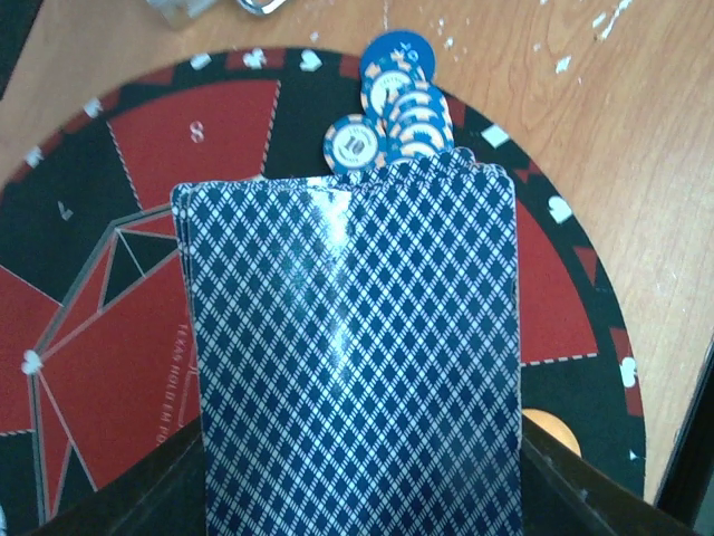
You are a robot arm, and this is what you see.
What is the depth value of the point at 38,66? I need it in inches. 13.5 in
Is the point at 568,238 further away from the camera than the point at 218,170? (yes/no) no
Compute the depth of the point at 316,212 in camera coordinates. I need it in inches. 3.0 in
Let me know the depth of the point at 690,231. I need it in inches. 9.4 in
Along the viewing direction, how far away is the point at 501,202? I need it in inches. 3.0 in
How far does the point at 569,245 lie from the point of view of this shot? I need it in inches. 9.8 in
